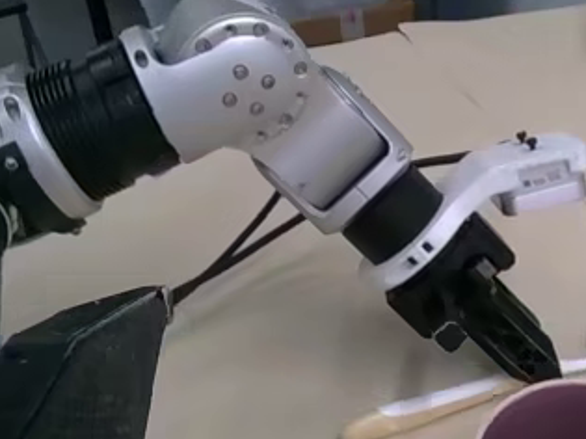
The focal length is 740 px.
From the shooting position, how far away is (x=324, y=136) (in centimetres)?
30.8

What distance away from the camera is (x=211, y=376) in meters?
0.398

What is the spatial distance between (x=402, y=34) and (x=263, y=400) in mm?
554

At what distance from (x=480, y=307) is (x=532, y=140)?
8.0 cm

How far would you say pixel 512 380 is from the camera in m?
0.356

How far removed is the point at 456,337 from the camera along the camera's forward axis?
1.141 ft

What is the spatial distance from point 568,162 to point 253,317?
20.0 centimetres

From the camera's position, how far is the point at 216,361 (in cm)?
40.6

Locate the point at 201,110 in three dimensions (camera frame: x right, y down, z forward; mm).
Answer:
(-34, -41, 290)

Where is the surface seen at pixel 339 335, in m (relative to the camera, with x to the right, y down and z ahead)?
(0.027, 0.065, 0.409)

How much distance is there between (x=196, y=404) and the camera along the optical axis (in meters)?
0.384

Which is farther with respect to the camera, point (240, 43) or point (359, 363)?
point (359, 363)

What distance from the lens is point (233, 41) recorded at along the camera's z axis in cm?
28.3

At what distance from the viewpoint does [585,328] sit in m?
0.405

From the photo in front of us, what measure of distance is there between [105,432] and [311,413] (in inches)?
11.78

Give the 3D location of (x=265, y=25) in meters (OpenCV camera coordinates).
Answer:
(-0.010, -0.074, 0.287)

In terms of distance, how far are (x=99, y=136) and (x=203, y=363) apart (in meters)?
0.161

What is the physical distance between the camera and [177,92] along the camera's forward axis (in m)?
0.286
